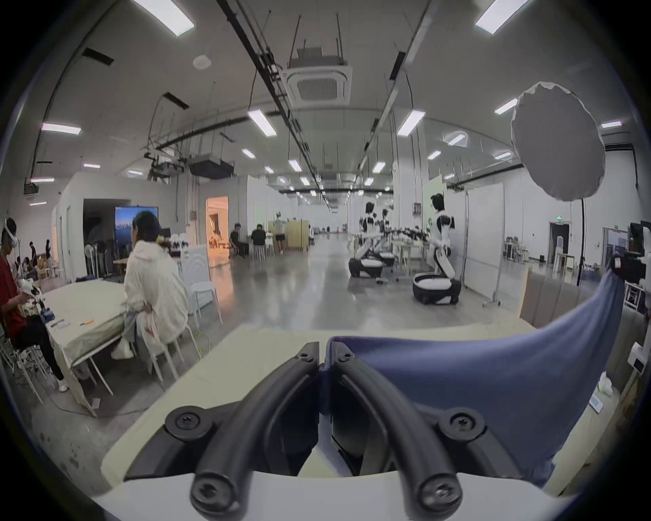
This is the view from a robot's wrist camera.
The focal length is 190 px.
Let me know whether the surface at (431, 303) is farther from the camera than 1 metre. (yes/no)
Yes.

How far away does the surface at (432, 228) sit from the point where this was shot (metres)?
Approx. 2.47 metres.

Say the depth of the surface at (275, 272). Answer in metres.
Approx. 4.52 metres.

Tell which is farther away: the surface at (393, 281) or the surface at (162, 334).
The surface at (393, 281).

How far does the camera sit from the surface at (420, 221) (metres)?
Approx. 5.76 metres.

Depth of the surface at (268, 262) from the viewer (metres)?
Approx. 5.78 metres.

